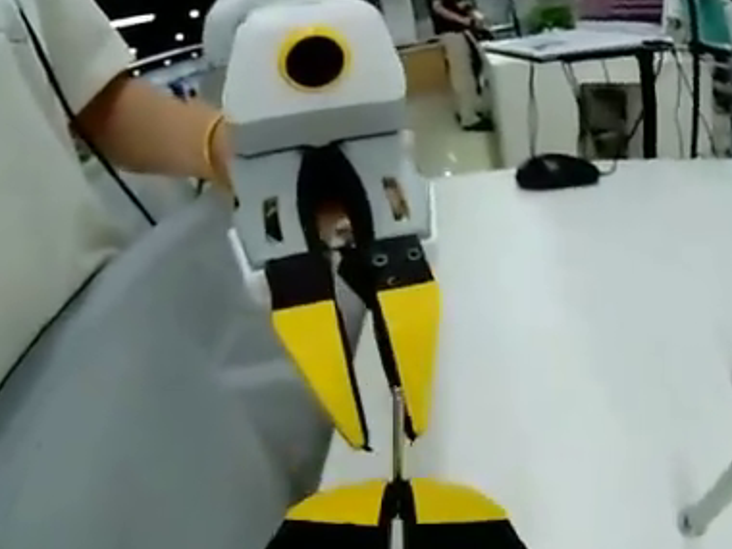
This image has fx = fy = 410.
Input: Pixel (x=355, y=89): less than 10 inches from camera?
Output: yes
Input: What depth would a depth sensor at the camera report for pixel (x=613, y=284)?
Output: 11.6 inches
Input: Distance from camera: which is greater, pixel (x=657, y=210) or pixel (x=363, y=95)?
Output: pixel (x=657, y=210)
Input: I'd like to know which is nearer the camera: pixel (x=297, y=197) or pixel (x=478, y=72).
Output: pixel (x=297, y=197)
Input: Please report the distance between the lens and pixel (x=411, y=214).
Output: 6.0 inches
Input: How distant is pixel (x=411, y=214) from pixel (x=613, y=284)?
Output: 9.4 inches
